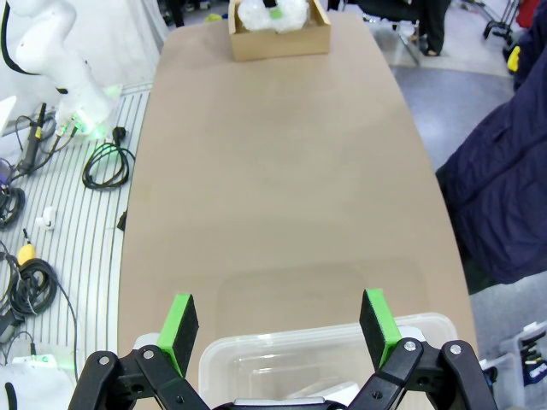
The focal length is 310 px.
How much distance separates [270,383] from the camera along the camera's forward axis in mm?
416

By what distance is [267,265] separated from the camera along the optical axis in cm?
49.5

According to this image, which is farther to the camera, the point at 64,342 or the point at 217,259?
the point at 64,342

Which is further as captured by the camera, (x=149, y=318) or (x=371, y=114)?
(x=371, y=114)

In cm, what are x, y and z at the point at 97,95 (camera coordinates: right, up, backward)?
(-53.0, 35.0, -78.9)

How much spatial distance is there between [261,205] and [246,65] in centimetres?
39.3

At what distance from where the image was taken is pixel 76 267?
64.7cm

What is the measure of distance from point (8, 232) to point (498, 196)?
1.27 metres

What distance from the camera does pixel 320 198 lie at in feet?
1.77

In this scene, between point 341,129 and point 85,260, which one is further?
point 85,260

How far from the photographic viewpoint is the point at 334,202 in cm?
53.6

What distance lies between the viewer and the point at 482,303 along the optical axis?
1249 mm

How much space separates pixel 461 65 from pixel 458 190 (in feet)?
6.97

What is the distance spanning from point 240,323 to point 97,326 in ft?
1.23

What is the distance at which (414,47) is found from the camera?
6.918 feet

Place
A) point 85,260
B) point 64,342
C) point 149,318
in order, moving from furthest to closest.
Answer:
point 85,260 > point 64,342 > point 149,318

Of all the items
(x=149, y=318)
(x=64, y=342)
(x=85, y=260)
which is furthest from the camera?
(x=85, y=260)

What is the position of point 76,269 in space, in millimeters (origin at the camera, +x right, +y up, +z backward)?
(-480, -141, -644)

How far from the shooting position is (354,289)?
469 millimetres

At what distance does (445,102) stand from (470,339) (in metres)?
1.92

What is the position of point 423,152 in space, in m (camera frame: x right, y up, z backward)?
(0.303, 0.119, -0.574)

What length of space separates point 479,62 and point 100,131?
282.7 cm

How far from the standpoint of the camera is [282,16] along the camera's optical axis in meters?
0.61
